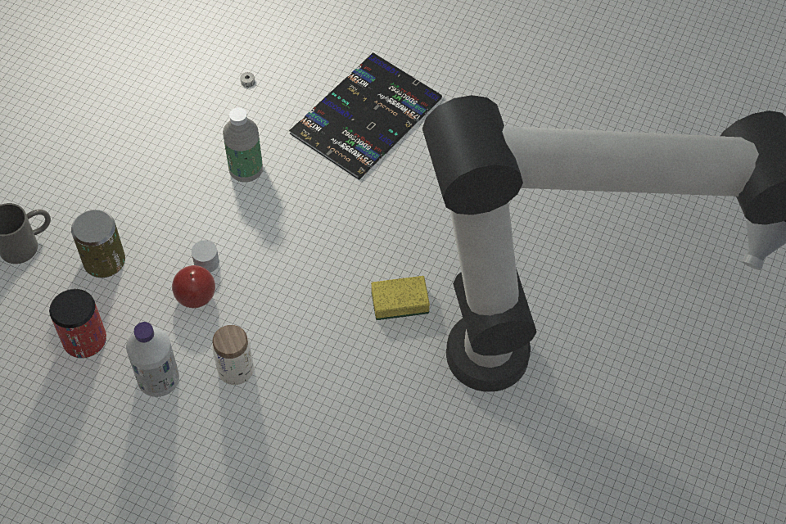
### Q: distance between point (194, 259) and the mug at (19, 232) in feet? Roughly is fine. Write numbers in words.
one foot

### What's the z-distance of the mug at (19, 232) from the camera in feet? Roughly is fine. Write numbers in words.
seven feet

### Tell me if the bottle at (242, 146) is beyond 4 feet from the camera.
yep

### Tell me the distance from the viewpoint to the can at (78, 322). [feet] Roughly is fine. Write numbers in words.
seven feet

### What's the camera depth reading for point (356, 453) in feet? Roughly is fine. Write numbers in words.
seven feet

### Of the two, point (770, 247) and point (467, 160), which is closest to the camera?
point (467, 160)

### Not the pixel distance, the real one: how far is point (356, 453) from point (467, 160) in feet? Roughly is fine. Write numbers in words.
two feet

